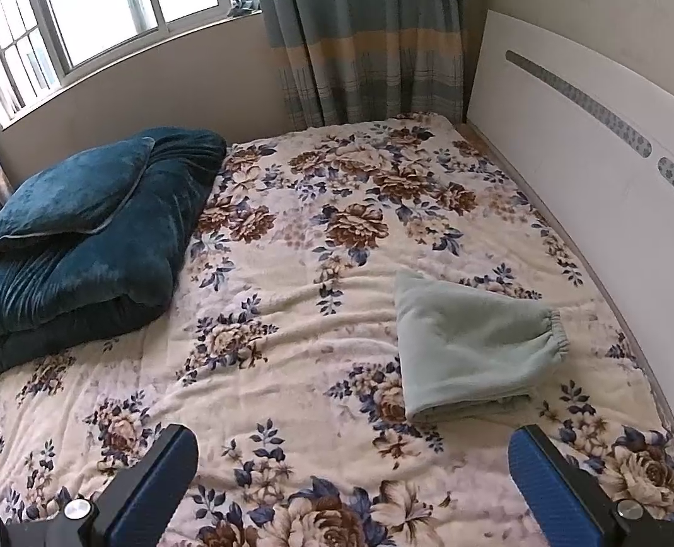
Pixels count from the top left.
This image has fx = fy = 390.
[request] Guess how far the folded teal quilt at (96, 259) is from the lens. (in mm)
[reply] 784 mm
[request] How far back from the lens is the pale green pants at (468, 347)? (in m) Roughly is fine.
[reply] 0.63 m
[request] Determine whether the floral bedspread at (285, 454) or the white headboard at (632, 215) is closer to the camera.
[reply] the floral bedspread
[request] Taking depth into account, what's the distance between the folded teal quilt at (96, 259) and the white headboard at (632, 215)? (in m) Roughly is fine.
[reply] 1.26 m
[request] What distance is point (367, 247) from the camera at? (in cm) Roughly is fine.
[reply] 91 cm
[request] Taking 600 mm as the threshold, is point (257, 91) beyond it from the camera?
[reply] yes
